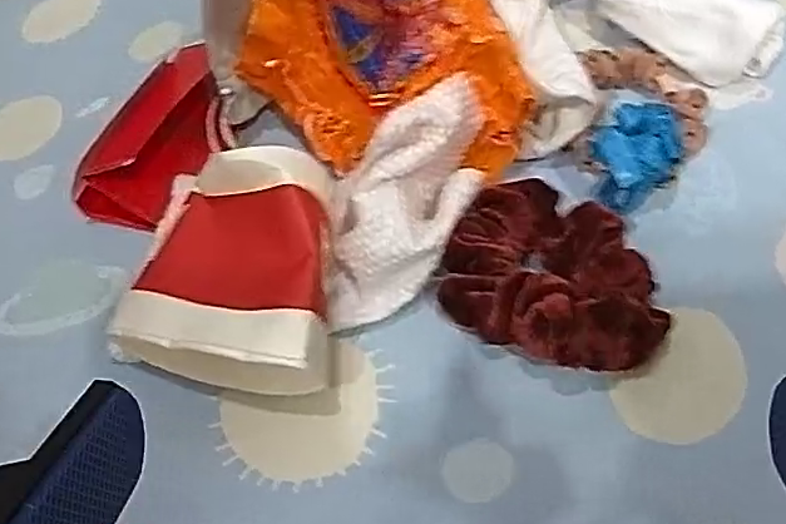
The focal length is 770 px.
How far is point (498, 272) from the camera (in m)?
0.278
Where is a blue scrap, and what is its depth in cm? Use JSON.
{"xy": [637, 148], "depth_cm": 29.5}
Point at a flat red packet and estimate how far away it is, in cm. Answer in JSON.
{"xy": [142, 142], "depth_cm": 29.9}
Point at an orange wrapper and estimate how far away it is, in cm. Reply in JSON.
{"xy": [379, 54], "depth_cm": 31.4}
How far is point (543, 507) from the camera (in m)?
0.236
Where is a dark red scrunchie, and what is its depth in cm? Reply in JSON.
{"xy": [555, 275], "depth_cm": 27.2}
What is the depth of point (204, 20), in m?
0.315
